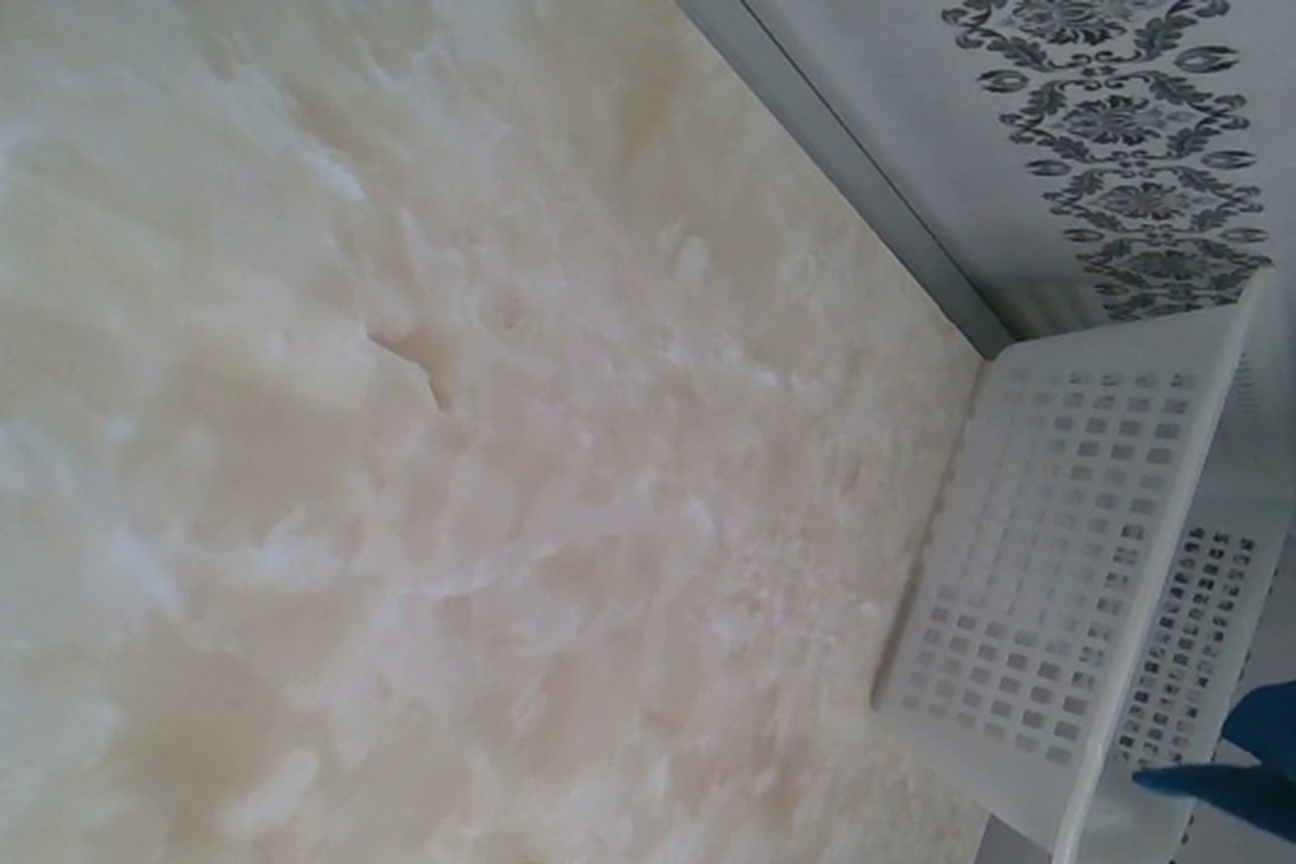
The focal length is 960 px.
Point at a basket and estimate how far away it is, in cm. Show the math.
Position in the image: (1084, 604)
Edge pixels: (1011, 824), (1180, 317)
Span in the image = sqrt((1180 - 1011)**2 + (824 - 317)**2) = 534 px
Physical span ~ 21.5 cm
Depth = focal length * physical span / span in the image = 960 * 21.5 / 534 = 38.7 cm
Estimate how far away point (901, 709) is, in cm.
44.6
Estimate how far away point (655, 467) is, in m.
0.293
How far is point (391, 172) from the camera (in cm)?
20.2
